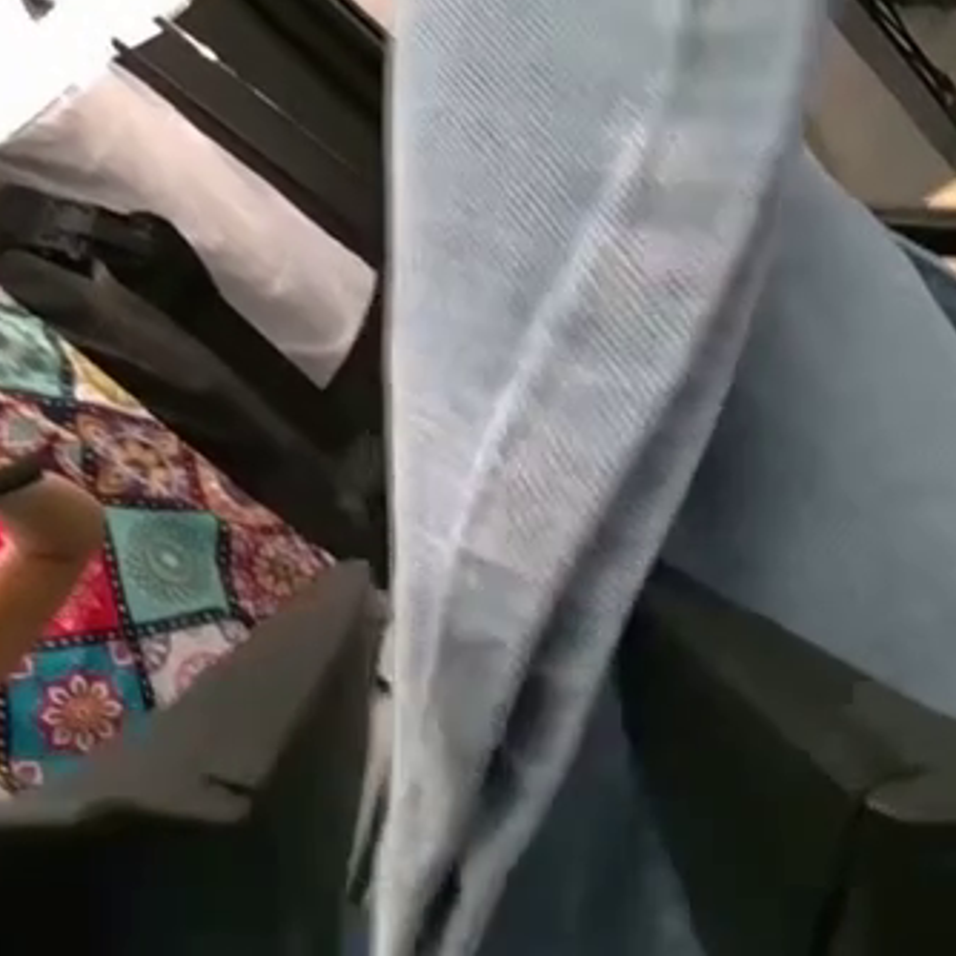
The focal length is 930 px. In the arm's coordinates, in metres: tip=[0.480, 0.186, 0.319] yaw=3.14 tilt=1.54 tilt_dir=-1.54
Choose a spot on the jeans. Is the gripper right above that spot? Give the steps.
Jeans: at (519, 499)
Spot straight below the gripper: right of the image
Offset right in the image ≈ 0.013 m, ignoring height (the point only appears left of the landing spot because of the viewpoint)
Offset up in the image ≈ -0.010 m
Image right, in the arm's axes = (cos(yaw), sin(yaw)) = (cos(3.14), sin(3.14)) = (-1.000, 0.002)
Image up, in the arm's axes = (-sin(yaw), cos(yaw)) = (-0.002, -1.000)
Move = offset right * image right + offset up * image up = 0.013 * (-1.000, 0.002) + (-0.010) * (-0.002, -1.000) = (-0.013, 0.010) m
New position = tip + move = (0.480, 0.186) + (-0.013, 0.010) = (0.467, 0.196) m
Length of the move = sqrt((-0.013)^2 + 0.010^2) = 0.016 m
Lined up (within 0.02 m)? 0.016 < 0.02, so yes
